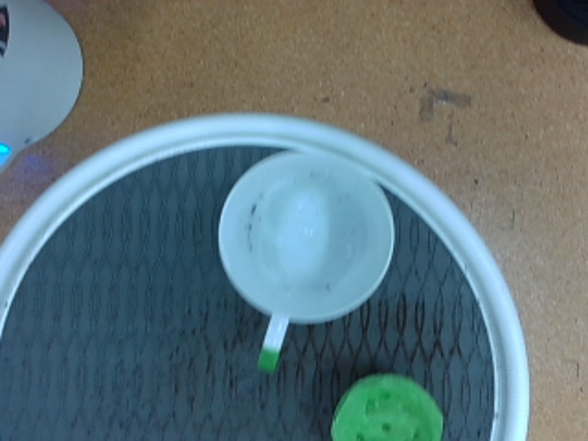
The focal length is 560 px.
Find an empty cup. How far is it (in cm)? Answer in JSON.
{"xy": [307, 236], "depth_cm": 30.1}
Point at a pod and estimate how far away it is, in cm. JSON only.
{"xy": [390, 410], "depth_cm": 27.4}
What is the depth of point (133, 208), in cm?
31.3
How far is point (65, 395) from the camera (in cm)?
30.9
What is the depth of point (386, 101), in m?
0.497
